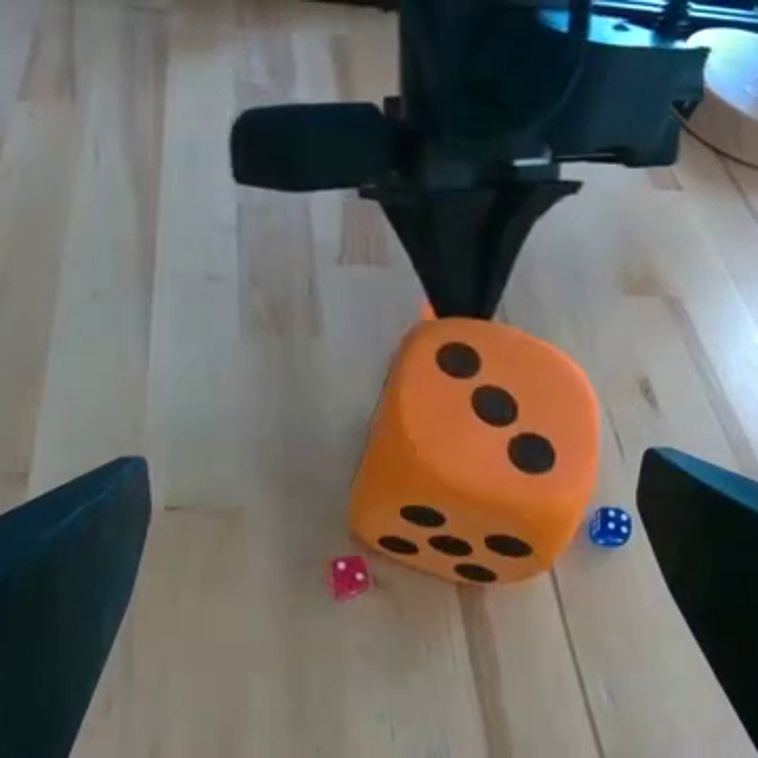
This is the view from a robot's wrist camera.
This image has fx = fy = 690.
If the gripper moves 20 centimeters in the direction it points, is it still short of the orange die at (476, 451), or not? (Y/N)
N
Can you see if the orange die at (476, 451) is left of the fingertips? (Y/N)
N
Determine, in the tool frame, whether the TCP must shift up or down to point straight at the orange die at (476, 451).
down
